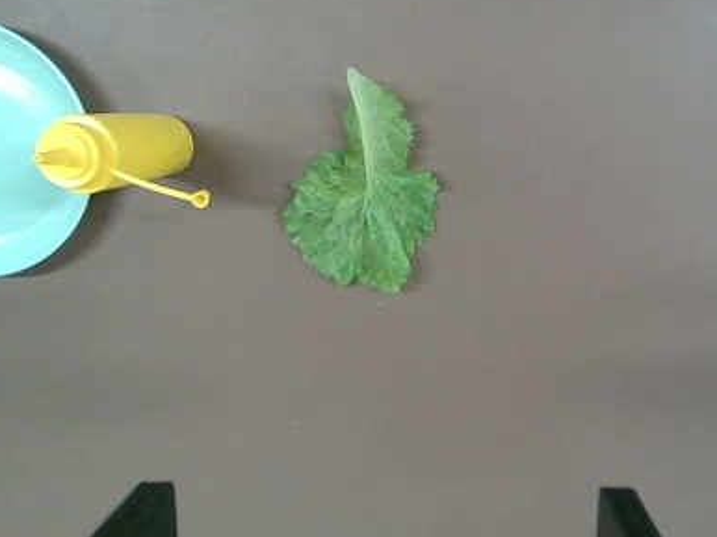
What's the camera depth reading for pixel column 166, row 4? About 22.1 inches.
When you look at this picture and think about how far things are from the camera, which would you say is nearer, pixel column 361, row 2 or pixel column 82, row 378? Pixel column 361, row 2.
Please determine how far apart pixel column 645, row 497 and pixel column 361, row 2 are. About 18.6 inches.
